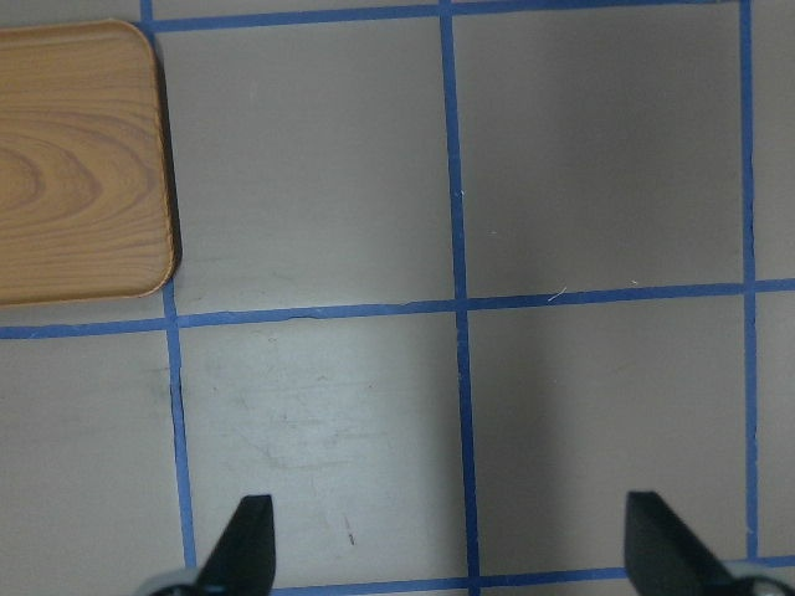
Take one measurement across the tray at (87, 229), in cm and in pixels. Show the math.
Real size ≈ 22.0 cm
Edge pixels: (69, 25), (89, 298)
Apparent size = sqrt((89 - 69)^2 + (298 - 25)^2) = 274 px
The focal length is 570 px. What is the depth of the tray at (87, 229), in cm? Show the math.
Distance = focal length * real size / apparent size = 570 * 22.0 / 274 = 45.8 cm
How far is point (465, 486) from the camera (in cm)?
48.9
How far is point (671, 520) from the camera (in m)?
0.13
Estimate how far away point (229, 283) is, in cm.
47.8
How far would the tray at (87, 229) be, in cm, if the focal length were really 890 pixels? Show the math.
Distance = focal length * real size / apparent size = 890 * 22.0 / 274 = 71.5 cm
